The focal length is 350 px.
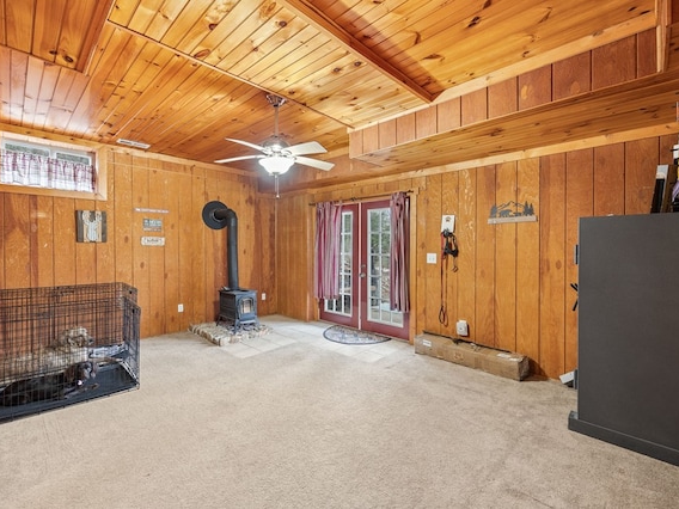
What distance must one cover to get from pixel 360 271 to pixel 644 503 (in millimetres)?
3827

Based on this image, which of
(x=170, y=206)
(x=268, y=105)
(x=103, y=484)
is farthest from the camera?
(x=170, y=206)

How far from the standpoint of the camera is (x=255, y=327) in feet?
16.9

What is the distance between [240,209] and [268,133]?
7.24 ft

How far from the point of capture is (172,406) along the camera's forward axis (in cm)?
282

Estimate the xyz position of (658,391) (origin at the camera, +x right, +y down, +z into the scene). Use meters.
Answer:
(2.02, 0.87, 2.27)

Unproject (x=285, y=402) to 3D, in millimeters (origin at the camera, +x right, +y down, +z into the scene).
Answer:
(-460, 1242, 2931)

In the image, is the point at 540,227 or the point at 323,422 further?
the point at 540,227

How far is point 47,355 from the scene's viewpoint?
360 centimetres

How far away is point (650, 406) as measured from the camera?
2.29 metres

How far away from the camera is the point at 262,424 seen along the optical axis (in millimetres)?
2561

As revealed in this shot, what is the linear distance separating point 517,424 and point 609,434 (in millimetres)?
555

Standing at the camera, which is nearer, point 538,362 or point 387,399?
point 387,399

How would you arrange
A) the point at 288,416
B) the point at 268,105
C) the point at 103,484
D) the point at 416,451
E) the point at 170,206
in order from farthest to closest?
the point at 170,206 → the point at 268,105 → the point at 288,416 → the point at 416,451 → the point at 103,484

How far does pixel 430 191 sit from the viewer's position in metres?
4.44

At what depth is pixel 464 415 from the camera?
2750 mm

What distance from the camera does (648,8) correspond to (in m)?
1.87

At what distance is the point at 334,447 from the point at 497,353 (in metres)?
2.27

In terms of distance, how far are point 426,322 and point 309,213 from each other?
267 cm

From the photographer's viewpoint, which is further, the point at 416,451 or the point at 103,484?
the point at 416,451

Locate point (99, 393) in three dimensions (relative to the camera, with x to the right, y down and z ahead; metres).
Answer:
(-2.11, 1.22, 3.02)

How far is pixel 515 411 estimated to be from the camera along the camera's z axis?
9.24 ft

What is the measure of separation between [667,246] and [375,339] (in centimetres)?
323
